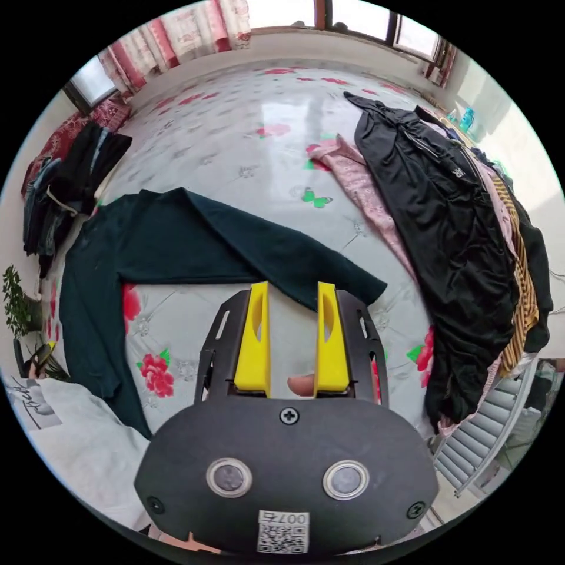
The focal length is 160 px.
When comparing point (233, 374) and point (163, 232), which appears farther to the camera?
point (163, 232)

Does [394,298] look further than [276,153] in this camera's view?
No

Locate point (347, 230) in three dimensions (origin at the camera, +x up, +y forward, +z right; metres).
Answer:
(0.085, 0.226, 0.096)

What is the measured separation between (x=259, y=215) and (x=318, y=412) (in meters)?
0.251

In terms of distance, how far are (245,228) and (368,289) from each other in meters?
0.190

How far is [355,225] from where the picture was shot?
22.7cm

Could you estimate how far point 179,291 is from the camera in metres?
0.228

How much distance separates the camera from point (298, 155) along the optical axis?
0.831ft

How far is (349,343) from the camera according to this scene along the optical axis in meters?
0.072

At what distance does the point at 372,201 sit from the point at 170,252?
0.344 metres

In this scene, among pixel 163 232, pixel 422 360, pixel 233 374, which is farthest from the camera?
pixel 163 232

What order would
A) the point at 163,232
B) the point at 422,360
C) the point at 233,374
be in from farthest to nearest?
the point at 163,232, the point at 422,360, the point at 233,374

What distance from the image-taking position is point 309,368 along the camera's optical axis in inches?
8.01

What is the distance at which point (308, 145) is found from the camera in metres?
0.256

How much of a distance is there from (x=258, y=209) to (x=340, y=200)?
13.2cm

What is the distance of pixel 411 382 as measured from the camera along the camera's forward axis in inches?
7.21

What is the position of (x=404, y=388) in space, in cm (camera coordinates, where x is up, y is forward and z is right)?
(-15.5, 18.3, 18.6)

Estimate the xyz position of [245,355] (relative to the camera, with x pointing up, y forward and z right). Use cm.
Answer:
(-3.1, 6.9, -1.7)

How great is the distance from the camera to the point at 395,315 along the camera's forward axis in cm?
20.2

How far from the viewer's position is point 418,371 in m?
0.184

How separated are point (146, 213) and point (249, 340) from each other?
0.370m

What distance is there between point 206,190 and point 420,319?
0.423m

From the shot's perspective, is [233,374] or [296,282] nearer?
[233,374]
